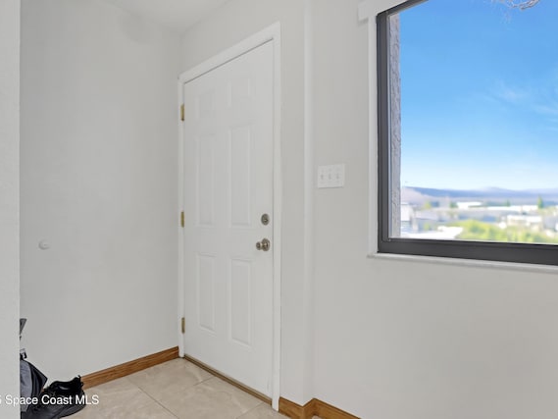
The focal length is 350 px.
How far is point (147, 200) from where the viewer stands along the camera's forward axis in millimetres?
2427

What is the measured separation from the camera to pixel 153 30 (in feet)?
8.00

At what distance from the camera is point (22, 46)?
192cm

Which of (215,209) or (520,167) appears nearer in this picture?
(520,167)

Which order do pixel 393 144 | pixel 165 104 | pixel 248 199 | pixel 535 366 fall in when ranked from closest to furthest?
pixel 535 366, pixel 393 144, pixel 248 199, pixel 165 104

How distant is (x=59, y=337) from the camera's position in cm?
203

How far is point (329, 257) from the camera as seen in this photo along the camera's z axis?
1.74 metres

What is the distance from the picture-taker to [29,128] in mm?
1930

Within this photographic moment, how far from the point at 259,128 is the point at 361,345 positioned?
1.27 meters

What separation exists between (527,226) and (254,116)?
4.69 ft

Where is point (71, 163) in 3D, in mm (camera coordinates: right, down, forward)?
(-1251, -277, 2086)

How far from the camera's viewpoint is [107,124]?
2.24 m

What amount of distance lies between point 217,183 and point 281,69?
828 millimetres

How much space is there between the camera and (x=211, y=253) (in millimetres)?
2323

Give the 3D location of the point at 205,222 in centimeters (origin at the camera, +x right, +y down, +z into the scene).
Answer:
(-50, 9, 237)

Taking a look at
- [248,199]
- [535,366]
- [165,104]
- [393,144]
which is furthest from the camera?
[165,104]

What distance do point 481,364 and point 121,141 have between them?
231cm

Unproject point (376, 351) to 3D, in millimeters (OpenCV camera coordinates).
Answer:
(444, 650, 1582)

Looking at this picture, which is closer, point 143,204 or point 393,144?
point 393,144

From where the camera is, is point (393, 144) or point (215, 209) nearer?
point (393, 144)

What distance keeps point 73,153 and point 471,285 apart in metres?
2.21

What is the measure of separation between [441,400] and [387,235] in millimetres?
703

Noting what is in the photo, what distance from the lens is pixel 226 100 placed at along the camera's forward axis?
2.21 m
